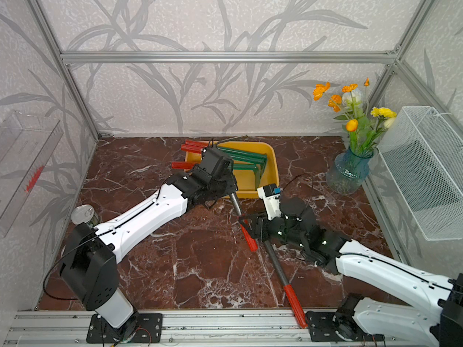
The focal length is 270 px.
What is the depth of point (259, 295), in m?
0.812
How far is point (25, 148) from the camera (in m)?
0.769
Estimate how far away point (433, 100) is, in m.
0.816
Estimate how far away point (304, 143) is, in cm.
121.2
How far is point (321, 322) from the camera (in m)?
0.755
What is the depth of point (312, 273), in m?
0.850
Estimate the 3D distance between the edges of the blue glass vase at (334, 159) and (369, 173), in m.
0.123
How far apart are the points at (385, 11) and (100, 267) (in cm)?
107.2
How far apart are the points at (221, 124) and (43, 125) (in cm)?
69.2
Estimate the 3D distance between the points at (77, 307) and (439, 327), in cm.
86.4
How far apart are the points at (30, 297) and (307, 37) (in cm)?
123.6
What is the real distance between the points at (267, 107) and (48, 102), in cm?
83.8
